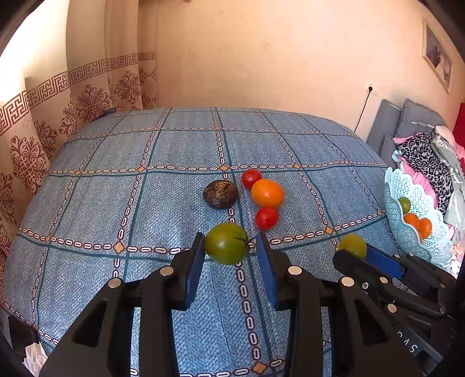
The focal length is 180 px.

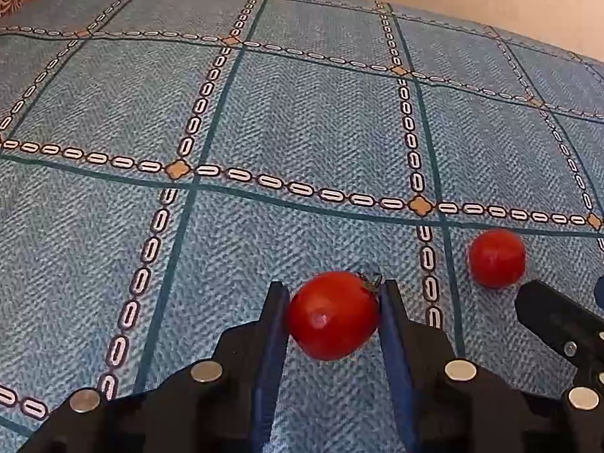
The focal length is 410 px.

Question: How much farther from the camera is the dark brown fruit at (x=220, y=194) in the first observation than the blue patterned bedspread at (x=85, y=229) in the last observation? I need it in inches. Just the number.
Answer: 1.6

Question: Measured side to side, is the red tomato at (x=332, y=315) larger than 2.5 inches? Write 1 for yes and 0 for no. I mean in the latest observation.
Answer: 0

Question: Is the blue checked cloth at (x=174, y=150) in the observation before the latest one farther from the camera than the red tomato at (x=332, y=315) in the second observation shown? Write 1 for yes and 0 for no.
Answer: 1

